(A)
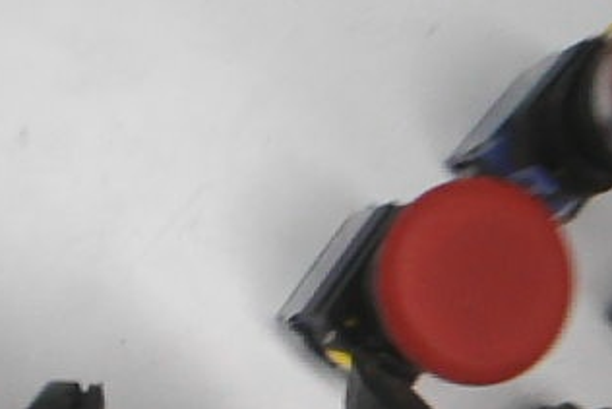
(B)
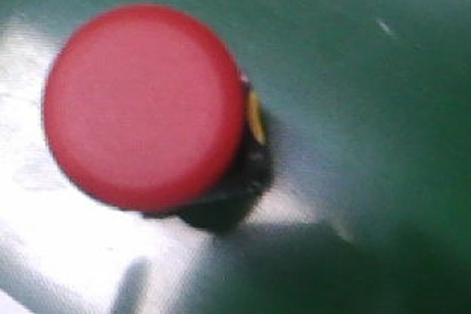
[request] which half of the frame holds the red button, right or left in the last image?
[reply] left
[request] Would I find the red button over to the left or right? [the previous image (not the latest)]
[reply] right
